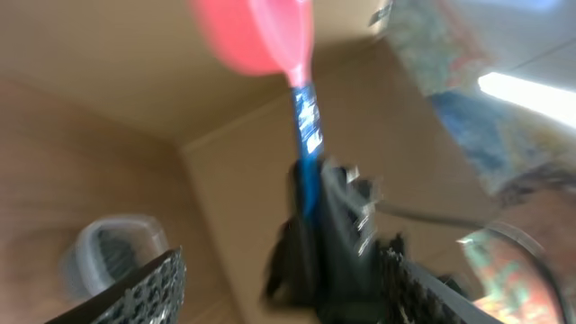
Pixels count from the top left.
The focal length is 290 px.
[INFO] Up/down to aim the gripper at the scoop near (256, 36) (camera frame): up
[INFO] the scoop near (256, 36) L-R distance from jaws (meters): left by 0.014
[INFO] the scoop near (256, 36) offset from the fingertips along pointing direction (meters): 0.074
